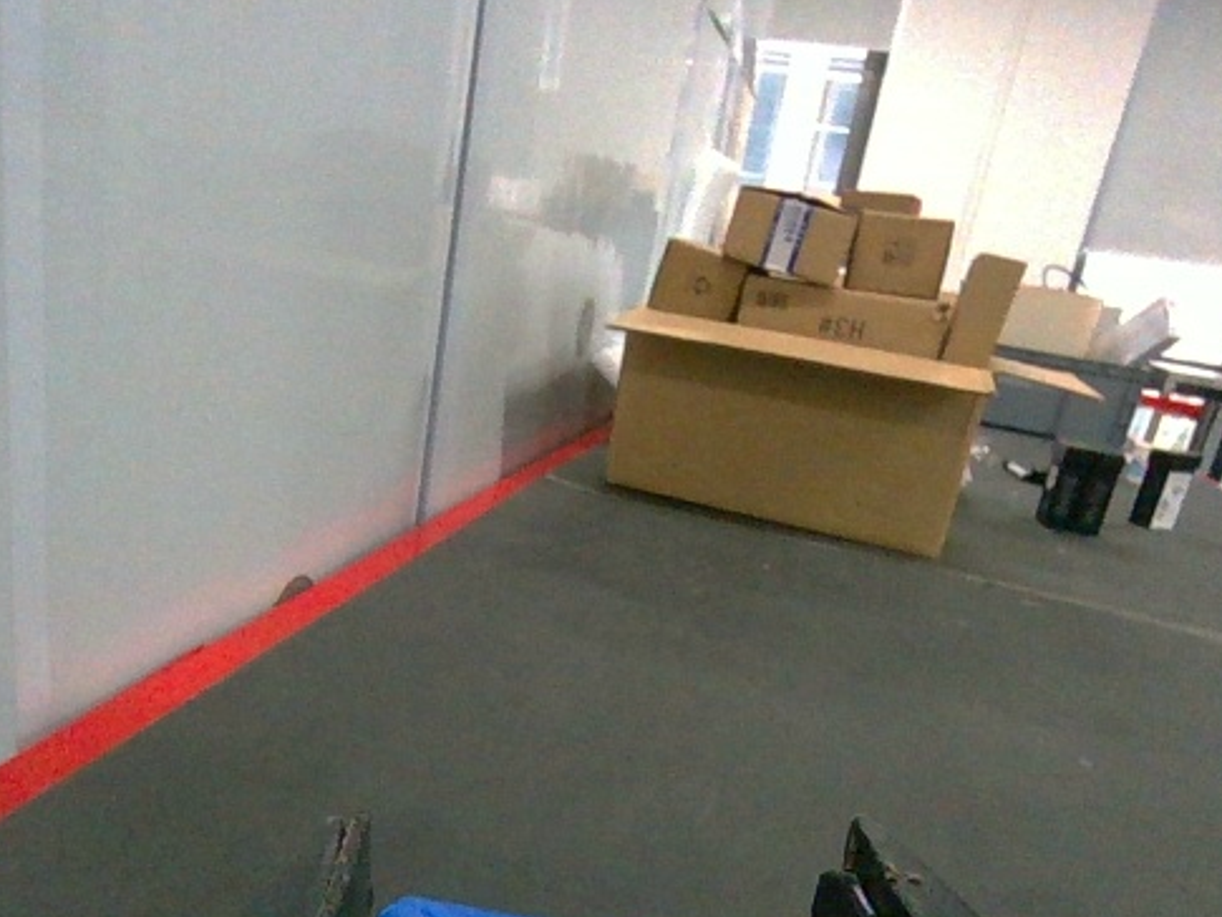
How much length does the cardboard box at pixel <782, 235> have, in m? 0.15 m.
Do you know how wide the cardboard box at pixel <782, 235> is, in m? 0.10 m.
